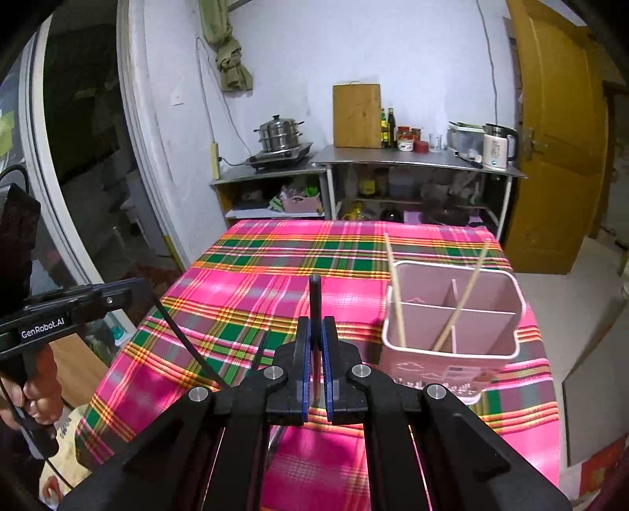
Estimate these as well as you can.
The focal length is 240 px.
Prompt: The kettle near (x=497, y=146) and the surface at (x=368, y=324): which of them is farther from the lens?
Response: the kettle near (x=497, y=146)

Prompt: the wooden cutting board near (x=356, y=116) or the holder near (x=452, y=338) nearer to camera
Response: the holder

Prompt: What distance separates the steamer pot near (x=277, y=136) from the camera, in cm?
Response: roughly 127.3 cm

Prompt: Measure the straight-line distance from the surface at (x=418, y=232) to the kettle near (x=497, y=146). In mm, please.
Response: roughly 866 mm

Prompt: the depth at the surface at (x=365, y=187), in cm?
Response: roughly 149.8 cm

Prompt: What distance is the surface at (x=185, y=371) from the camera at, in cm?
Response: roughly 32.6 cm

